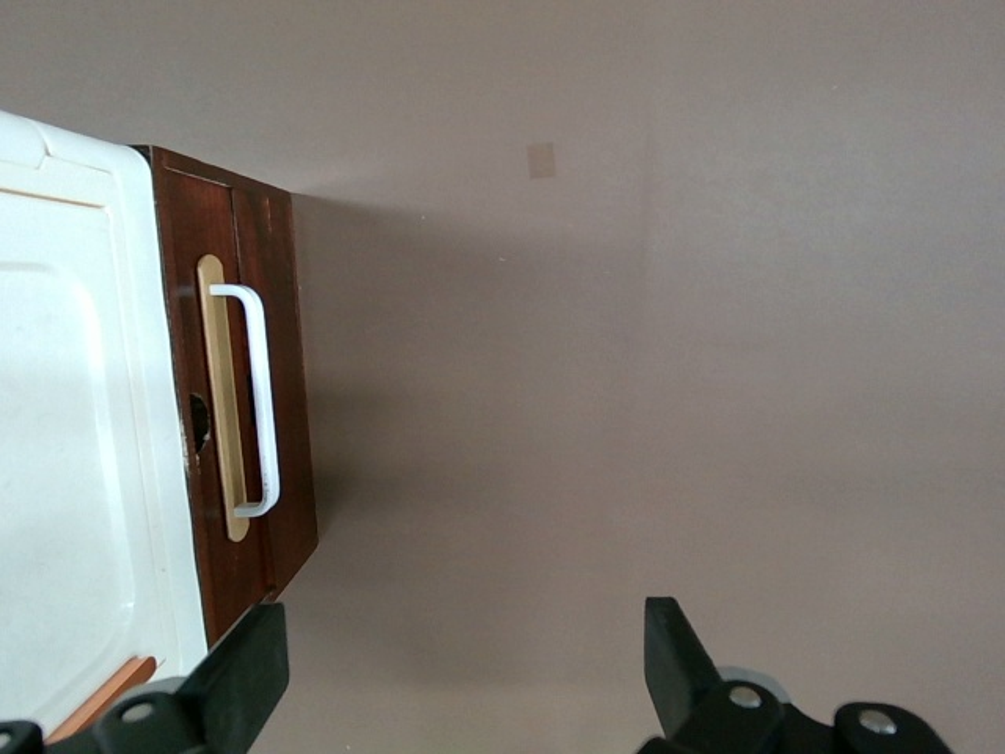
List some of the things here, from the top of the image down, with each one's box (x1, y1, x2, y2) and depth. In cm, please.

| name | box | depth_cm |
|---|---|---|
| white plastic tray | [0, 113, 206, 729] | 31.7 |
| brown wooden cabinet | [138, 146, 317, 644] | 40.6 |

